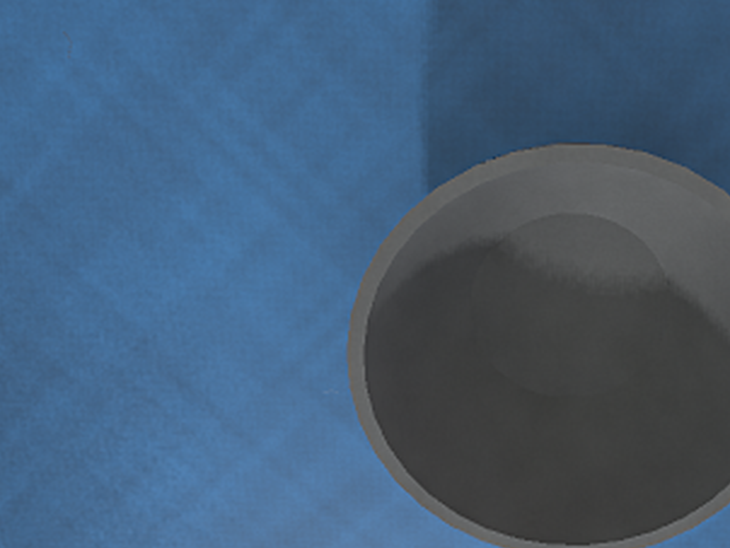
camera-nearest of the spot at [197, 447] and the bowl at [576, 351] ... the bowl at [576, 351]
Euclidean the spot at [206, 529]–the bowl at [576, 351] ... 10.0 cm
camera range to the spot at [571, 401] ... 18.6 cm
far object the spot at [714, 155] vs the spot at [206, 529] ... the spot at [206, 529]
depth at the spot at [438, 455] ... 17.5 cm
